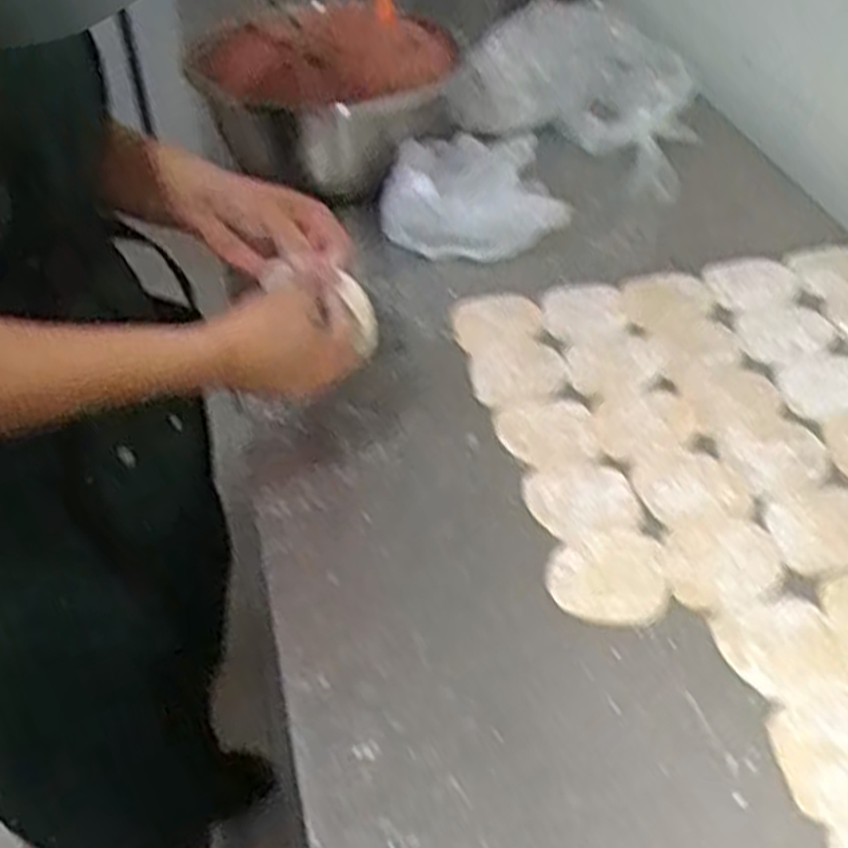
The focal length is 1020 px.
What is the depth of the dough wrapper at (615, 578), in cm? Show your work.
Endpoints: (544, 578), (667, 578)
Actual size ≈ 8.1 cm
Apparent size = 667 - 544 = 123 px
Distance = focal length · actual size / apparent size = 1020 · 8.1 / 123 = 67.2 cm
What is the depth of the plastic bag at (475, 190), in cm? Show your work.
Endpoints: (378, 207), (571, 207)
Actual size ≈ 17.9 cm
Apparent size = 571 - 378 = 193 px
Distance = focal length · actual size / apparent size = 1020 · 17.9 / 193 = 94.6 cm
